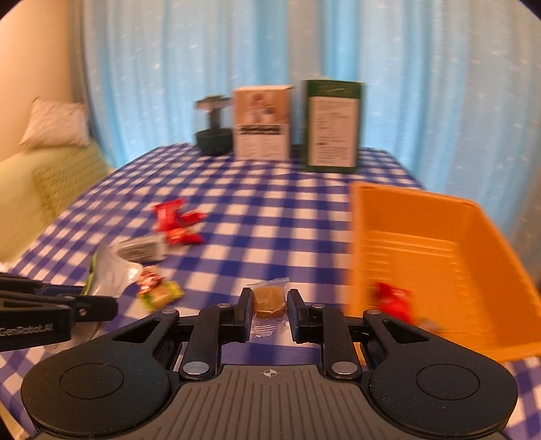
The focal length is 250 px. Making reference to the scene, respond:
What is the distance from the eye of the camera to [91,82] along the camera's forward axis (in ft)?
3.303

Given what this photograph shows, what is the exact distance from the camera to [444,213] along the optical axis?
30.8 centimetres

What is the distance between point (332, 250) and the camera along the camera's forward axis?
1.052 feet

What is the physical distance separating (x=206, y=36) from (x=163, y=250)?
894mm

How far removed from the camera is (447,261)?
11.21 inches

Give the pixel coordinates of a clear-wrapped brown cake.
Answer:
(269,300)

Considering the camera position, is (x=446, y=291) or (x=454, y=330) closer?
(x=454, y=330)

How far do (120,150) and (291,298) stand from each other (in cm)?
156.8

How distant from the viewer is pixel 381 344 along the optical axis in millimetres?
66

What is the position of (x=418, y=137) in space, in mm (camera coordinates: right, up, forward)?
(508, 323, 704)

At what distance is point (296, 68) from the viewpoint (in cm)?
64.7

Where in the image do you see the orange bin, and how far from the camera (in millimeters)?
[480,217], 264 millimeters

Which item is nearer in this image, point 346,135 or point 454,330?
point 454,330

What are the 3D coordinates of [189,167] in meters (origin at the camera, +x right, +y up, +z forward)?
(-0.199, 0.164, 0.602)

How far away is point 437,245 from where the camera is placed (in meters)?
0.314

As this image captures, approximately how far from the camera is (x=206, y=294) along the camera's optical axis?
26.4cm

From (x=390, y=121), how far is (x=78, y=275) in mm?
868

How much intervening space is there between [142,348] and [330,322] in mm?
62

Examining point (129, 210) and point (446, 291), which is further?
point (129, 210)
